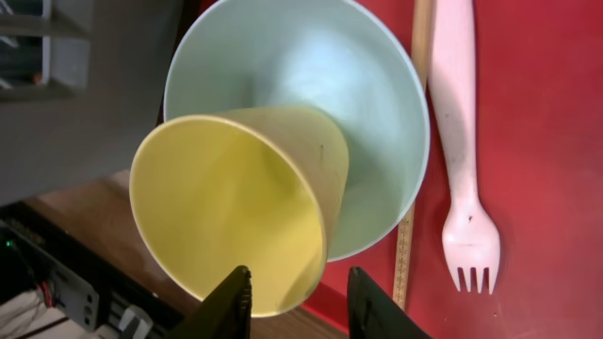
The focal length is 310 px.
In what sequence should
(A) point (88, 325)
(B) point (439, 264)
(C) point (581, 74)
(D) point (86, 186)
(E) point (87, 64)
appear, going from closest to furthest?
(C) point (581, 74)
(E) point (87, 64)
(B) point (439, 264)
(D) point (86, 186)
(A) point (88, 325)

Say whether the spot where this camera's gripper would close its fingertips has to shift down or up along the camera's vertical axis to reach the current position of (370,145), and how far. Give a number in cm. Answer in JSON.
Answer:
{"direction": "up", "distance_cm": 4.7}

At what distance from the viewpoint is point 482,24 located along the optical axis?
5.17 inches

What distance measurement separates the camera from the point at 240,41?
5.60 inches

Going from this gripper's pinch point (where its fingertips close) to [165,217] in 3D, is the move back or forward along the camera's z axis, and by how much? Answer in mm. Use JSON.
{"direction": "forward", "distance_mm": 29}

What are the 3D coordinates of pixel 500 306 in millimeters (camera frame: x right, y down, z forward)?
(114, 78, 170)

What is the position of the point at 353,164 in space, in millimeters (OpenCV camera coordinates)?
(30, -2, 167)

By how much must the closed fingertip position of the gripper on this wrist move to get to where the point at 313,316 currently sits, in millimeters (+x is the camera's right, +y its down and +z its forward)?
(11, 73, 126)

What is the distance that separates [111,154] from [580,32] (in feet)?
0.817

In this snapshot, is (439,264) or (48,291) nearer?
(439,264)

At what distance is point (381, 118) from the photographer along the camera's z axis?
0.491 ft

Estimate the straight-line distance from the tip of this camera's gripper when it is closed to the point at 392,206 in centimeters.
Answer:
5.9

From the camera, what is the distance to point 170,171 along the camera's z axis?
4.84 inches

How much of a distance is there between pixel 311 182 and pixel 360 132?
2.99 inches

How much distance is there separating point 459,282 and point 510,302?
28mm

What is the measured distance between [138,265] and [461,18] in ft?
0.987

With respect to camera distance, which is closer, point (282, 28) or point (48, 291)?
point (282, 28)

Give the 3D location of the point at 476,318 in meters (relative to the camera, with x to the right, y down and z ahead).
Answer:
(0.104, 0.088, 0.178)

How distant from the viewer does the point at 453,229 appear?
160 millimetres

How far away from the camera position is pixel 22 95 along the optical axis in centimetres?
13.4

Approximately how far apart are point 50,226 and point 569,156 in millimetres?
407

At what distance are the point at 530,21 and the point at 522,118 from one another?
0.133 feet

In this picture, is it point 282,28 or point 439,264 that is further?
point 439,264

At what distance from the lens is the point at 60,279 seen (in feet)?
0.915

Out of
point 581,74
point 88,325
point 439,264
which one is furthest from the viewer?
point 88,325

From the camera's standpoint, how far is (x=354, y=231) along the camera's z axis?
5.62 inches

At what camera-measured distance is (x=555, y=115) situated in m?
0.133
